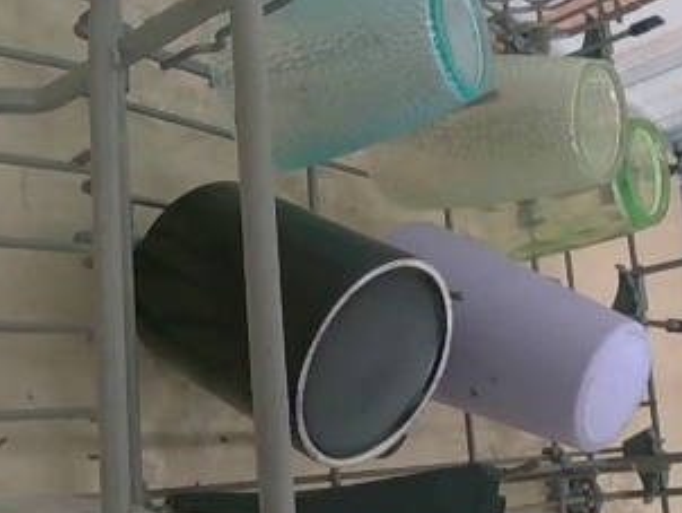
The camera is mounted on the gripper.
Let me know the depth of the surface at (71, 98).
Approx. 17.1 centimeters

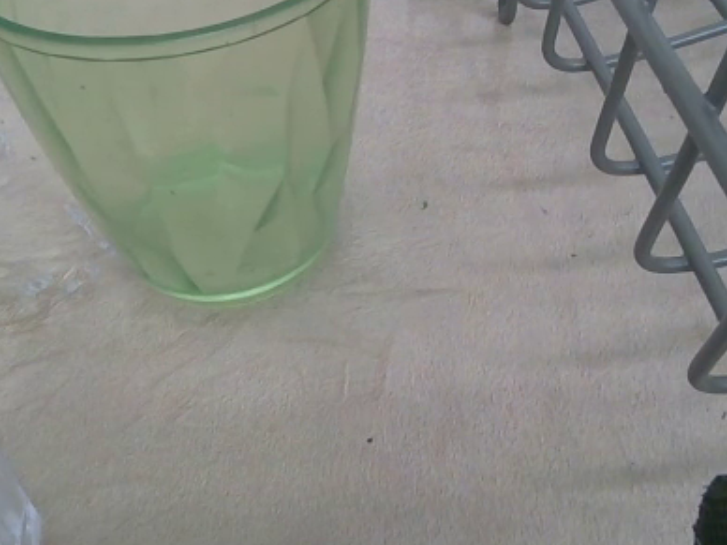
Let me know the depth of the surface at (165, 274).
Approx. 18.1 centimeters

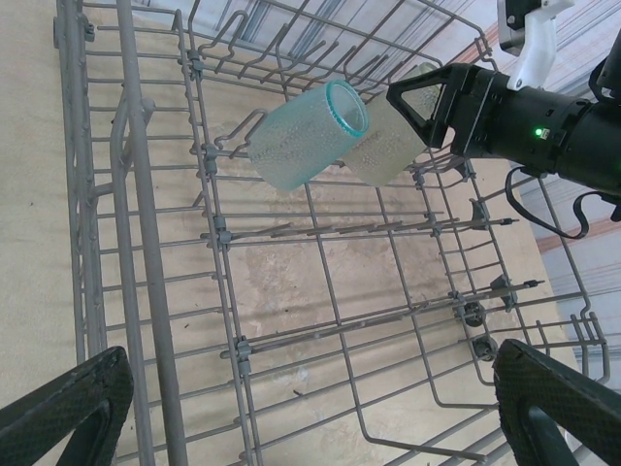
Let me know the depth of the surface at (589, 439).
Approx. 6.5 centimeters

